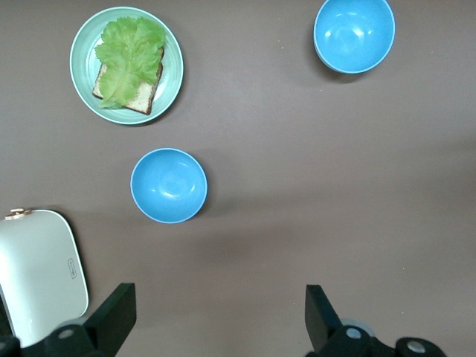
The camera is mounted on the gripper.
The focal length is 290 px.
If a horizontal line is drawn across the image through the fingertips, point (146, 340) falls below it.
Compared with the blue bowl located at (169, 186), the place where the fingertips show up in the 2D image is lower.
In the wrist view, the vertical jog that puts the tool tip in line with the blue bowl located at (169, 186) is 2.0 cm up.
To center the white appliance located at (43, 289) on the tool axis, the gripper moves 30.9 cm left and 13.8 cm down.
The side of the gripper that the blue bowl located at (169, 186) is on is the left.
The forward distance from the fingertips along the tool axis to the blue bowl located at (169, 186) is 38.7 cm.
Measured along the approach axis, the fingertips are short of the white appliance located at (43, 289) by 28.7 cm.
